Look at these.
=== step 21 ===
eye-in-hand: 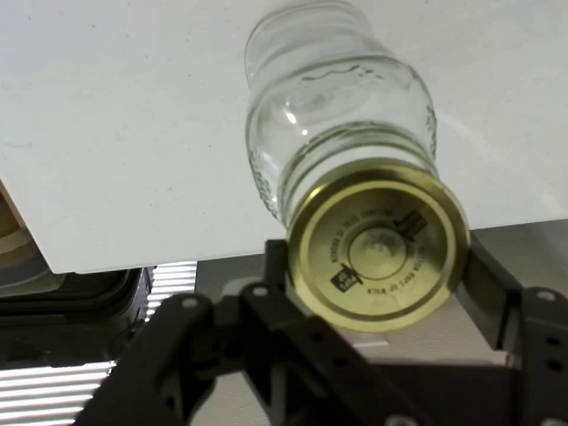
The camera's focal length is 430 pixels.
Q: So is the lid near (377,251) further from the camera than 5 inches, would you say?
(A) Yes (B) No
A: (A) Yes
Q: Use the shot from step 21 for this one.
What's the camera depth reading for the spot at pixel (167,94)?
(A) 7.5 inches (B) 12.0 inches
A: (B) 12.0 inches
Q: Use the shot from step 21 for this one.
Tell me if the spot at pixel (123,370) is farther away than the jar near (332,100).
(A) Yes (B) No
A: (B) No
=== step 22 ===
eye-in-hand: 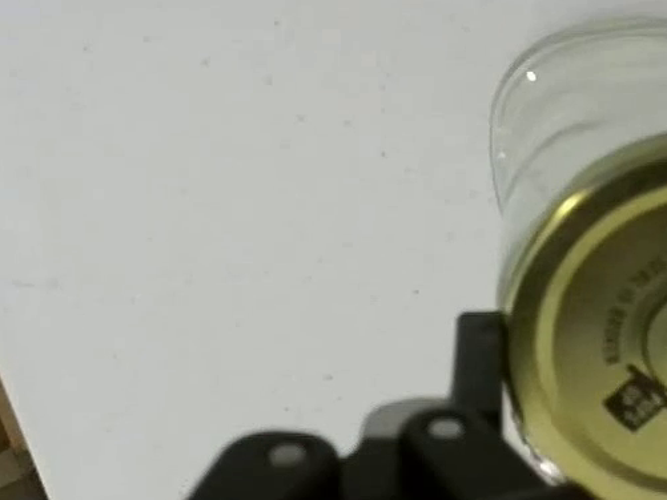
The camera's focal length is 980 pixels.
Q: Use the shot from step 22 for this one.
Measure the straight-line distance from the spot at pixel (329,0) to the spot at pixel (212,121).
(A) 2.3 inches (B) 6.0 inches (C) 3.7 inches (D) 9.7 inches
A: (A) 2.3 inches
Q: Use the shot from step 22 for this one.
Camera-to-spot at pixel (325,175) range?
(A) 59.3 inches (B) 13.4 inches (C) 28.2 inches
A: (B) 13.4 inches
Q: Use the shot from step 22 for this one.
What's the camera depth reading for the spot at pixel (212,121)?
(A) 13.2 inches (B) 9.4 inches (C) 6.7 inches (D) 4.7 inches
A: (A) 13.2 inches
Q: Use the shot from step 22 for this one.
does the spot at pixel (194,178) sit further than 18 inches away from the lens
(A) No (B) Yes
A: (A) No
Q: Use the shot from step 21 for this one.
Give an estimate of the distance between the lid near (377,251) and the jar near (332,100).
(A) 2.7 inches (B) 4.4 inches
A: (A) 2.7 inches
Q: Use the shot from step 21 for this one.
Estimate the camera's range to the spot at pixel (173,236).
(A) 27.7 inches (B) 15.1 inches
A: (B) 15.1 inches
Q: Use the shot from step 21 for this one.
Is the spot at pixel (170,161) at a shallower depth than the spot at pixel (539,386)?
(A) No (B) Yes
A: (A) No
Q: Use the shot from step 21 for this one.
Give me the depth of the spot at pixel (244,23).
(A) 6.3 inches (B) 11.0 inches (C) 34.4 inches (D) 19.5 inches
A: (B) 11.0 inches
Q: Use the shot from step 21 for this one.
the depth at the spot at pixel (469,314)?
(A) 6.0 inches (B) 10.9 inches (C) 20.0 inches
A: (A) 6.0 inches
